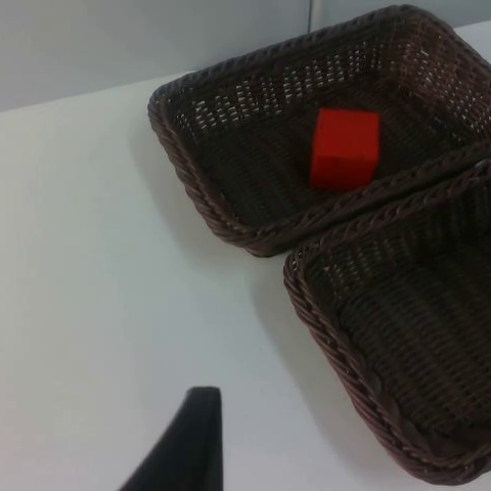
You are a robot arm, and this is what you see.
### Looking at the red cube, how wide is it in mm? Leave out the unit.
52

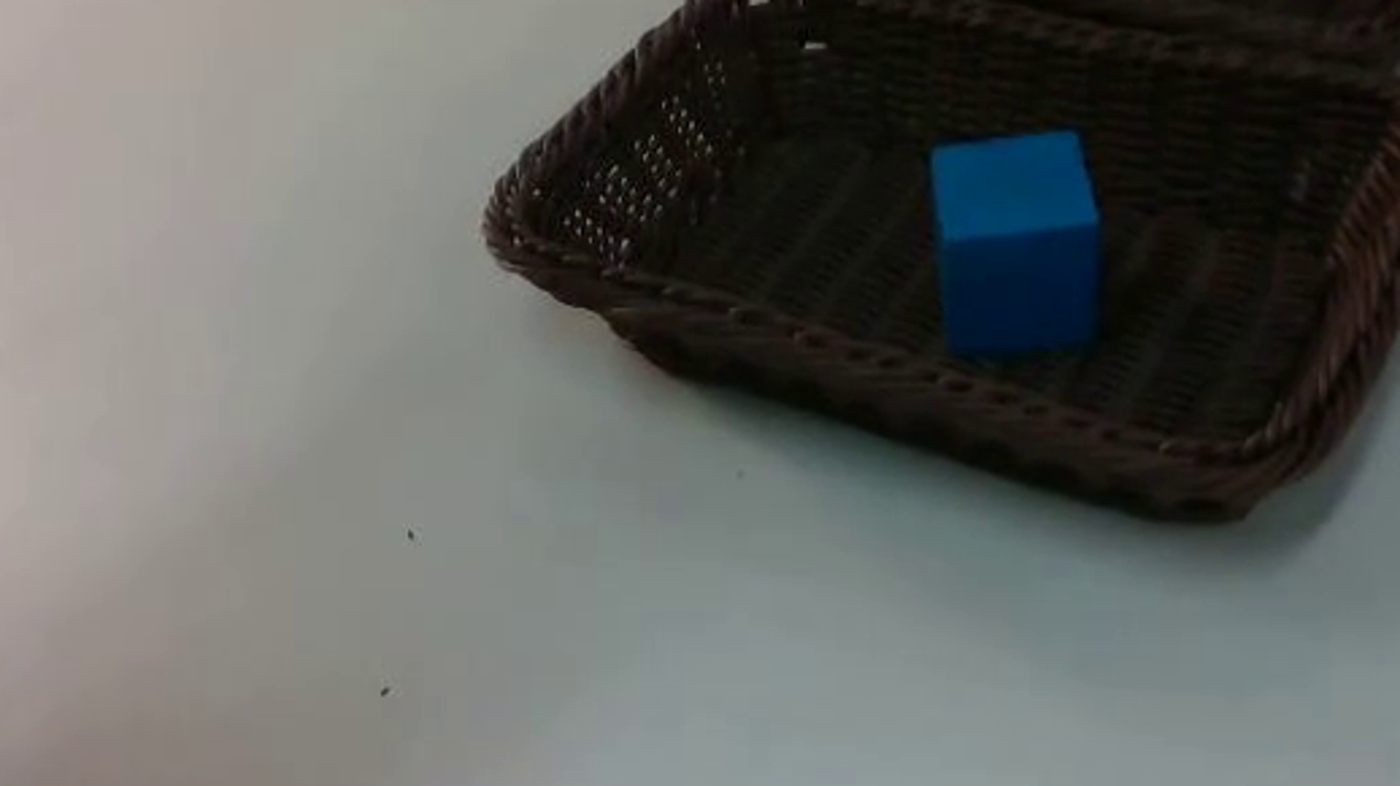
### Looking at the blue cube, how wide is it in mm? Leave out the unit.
51

